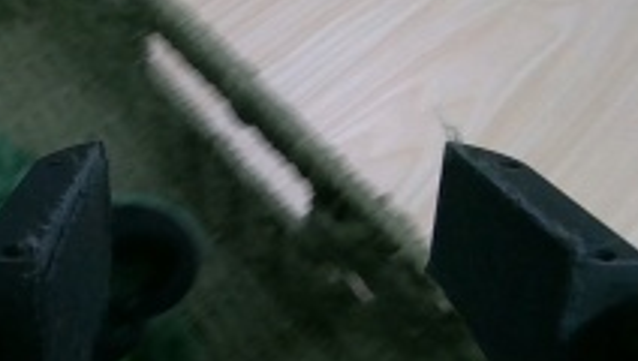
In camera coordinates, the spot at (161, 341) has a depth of 21.6 centimetres.
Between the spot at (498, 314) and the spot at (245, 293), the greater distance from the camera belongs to the spot at (245, 293).
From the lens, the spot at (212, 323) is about 25.2 centimetres away.
